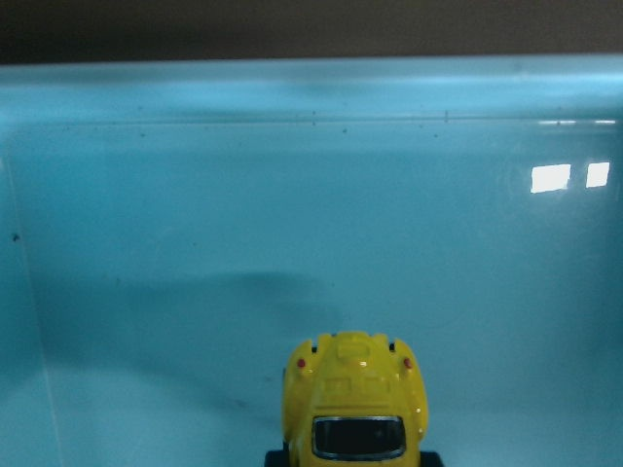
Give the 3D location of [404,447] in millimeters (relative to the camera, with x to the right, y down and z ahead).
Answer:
(23, 54, 114)

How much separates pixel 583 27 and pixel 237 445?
232 mm

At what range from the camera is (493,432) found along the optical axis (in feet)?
0.688

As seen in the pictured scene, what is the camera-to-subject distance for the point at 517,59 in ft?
0.569

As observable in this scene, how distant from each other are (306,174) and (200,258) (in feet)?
0.193

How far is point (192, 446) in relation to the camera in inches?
8.52

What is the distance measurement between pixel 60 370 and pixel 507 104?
0.228 m

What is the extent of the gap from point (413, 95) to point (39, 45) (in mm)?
150

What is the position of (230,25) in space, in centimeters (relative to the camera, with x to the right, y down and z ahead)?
(-3.2, -8.0, 17.4)

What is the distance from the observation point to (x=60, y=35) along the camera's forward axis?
0.580 ft

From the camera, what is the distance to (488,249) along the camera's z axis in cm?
19.0

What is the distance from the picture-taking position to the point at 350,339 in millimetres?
137

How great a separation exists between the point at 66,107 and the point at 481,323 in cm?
19.7

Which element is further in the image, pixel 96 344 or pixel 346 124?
pixel 96 344

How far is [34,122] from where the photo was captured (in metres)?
0.185

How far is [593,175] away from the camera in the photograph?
182 millimetres

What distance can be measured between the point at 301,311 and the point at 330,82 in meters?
0.098

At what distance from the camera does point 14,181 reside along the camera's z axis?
19.0 cm

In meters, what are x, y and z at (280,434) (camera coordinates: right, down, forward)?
(-0.015, 0.096, 0.212)

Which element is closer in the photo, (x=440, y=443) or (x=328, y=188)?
(x=328, y=188)
